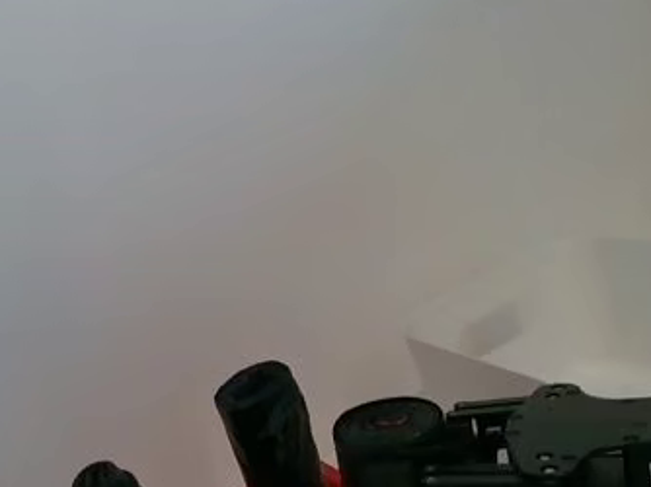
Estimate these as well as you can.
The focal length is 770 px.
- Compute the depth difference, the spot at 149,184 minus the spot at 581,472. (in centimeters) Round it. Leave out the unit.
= 25
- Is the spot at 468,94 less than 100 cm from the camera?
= yes
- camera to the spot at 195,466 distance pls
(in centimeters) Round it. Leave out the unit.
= 56
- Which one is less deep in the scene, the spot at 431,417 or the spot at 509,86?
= spot at 431,417
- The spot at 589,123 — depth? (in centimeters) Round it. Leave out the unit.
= 76
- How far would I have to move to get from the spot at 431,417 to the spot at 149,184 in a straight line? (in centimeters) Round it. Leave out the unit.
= 29
